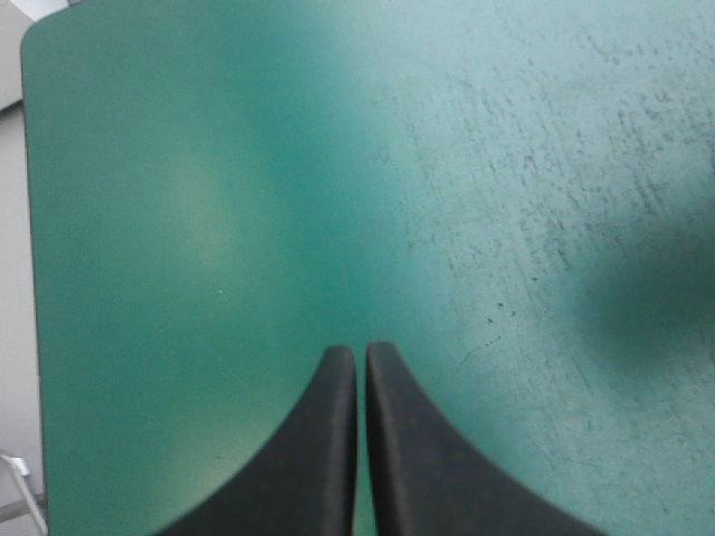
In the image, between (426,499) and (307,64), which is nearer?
(426,499)

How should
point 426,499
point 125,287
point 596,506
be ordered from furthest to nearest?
point 125,287 → point 596,506 → point 426,499

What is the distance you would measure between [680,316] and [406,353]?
0.599ft

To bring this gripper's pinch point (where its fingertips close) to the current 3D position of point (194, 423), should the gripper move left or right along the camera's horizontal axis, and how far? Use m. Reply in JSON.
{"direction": "left", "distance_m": 0.122}

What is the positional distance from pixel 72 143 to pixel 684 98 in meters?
0.529

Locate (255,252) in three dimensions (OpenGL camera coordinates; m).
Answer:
(-0.080, -0.010, -0.454)

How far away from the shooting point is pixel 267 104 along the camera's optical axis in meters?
0.496

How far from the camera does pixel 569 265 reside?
0.391 m

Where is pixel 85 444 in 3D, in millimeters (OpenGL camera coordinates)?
(-210, -161, -439)

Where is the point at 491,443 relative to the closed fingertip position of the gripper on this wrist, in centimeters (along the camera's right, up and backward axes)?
(9.0, -10.4, -24.9)

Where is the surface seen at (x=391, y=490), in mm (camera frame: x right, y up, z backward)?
(5, -31, -70)

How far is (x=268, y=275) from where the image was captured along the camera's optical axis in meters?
0.445

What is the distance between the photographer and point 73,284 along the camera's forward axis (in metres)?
0.488

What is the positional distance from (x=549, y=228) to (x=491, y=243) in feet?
0.139

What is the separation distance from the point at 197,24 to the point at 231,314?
0.296 meters

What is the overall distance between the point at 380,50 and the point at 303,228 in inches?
6.75

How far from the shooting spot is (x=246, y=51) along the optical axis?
1.706ft

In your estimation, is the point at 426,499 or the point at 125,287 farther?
the point at 125,287

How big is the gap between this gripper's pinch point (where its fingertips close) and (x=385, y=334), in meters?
0.291

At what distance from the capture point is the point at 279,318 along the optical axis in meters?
0.431

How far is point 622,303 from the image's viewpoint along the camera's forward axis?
0.377 metres

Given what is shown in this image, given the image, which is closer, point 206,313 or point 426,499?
point 426,499

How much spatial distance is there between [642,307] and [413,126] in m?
0.215

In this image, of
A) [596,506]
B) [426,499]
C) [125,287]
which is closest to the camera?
[426,499]

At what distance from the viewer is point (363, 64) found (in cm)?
48.3

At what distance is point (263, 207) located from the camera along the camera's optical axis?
1.526 feet

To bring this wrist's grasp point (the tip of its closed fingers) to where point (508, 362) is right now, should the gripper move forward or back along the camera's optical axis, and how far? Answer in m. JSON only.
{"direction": "forward", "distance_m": 0.261}
